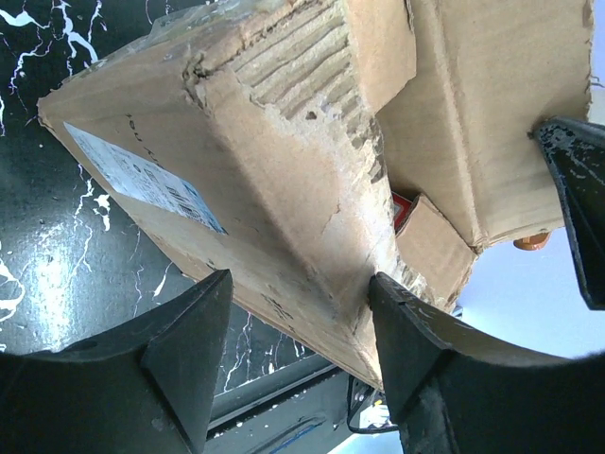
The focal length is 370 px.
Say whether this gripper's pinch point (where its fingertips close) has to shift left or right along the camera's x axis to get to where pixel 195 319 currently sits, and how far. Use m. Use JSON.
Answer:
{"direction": "left", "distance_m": 0.028}

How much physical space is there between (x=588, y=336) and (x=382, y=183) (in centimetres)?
76.0

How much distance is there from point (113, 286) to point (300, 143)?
23.8 centimetres

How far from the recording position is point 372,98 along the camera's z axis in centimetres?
13.0

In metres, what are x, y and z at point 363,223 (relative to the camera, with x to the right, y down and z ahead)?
(0.021, -0.002, 0.131)

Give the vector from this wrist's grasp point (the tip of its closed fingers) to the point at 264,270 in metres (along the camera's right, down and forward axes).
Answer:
(-0.014, -0.003, -0.004)

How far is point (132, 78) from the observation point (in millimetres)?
104

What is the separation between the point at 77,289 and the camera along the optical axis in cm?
26.2

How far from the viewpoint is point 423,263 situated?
194 millimetres

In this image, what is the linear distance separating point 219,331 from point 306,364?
0.364m

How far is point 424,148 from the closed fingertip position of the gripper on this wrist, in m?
0.093

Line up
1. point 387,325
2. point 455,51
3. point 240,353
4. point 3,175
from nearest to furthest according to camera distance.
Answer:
point 387,325, point 455,51, point 3,175, point 240,353

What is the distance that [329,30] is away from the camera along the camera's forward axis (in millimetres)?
102

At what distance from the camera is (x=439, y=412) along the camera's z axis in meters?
0.074

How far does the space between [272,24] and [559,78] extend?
0.121 m

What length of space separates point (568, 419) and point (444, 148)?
5.97 inches

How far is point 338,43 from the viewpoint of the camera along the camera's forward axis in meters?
0.106

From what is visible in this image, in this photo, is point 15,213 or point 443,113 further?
point 15,213

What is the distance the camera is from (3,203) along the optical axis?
22.5 cm

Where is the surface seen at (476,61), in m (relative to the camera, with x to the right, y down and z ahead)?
(0.070, -0.068, 0.147)

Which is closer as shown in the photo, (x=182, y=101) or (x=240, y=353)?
(x=182, y=101)

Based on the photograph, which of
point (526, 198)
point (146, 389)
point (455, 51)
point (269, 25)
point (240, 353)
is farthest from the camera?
point (240, 353)

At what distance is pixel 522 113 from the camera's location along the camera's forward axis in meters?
0.157

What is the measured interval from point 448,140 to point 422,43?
0.047 m

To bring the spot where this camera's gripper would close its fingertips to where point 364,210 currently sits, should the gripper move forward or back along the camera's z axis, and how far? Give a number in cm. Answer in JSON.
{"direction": "back", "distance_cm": 1.9}

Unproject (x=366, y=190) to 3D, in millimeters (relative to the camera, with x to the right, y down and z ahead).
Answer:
(22, -14, 128)
